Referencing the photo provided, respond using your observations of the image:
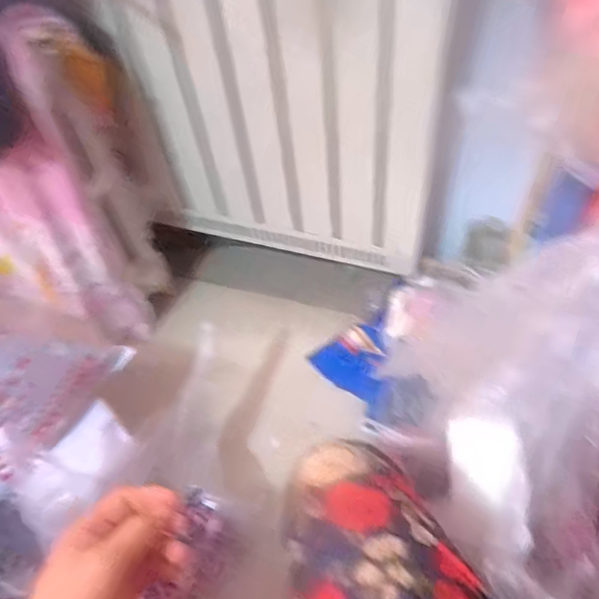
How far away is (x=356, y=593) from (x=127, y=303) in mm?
861

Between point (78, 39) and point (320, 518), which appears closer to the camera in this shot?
point (320, 518)

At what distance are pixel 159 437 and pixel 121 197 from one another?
46.8cm

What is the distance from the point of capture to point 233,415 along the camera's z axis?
1.054 m

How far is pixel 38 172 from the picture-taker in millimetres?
875

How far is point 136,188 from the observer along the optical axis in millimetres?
1001

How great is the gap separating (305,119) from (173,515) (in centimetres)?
64.4

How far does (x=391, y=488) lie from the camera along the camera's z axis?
17.46 inches

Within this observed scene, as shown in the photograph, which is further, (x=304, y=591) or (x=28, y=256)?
(x=28, y=256)

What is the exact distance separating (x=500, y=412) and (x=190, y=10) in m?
0.718

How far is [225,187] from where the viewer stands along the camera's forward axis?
105.7cm

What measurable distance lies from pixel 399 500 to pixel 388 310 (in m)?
0.622

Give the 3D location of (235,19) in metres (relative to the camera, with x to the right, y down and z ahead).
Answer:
(-0.095, -0.420, 0.741)

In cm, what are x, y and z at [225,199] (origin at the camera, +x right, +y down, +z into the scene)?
(-15.7, -21.4, 107.6)

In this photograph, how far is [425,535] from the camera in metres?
0.422

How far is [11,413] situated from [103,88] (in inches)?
20.30

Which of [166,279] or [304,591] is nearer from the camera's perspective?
[304,591]

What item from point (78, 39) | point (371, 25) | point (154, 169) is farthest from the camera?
point (154, 169)

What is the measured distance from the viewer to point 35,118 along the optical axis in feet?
2.529

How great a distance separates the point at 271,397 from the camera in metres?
1.063

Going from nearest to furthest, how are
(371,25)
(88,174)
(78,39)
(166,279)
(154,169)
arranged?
1. (371,25)
2. (78,39)
3. (88,174)
4. (154,169)
5. (166,279)

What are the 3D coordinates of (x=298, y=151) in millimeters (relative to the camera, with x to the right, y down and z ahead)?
(-1, -265, 887)

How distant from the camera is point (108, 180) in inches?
37.25
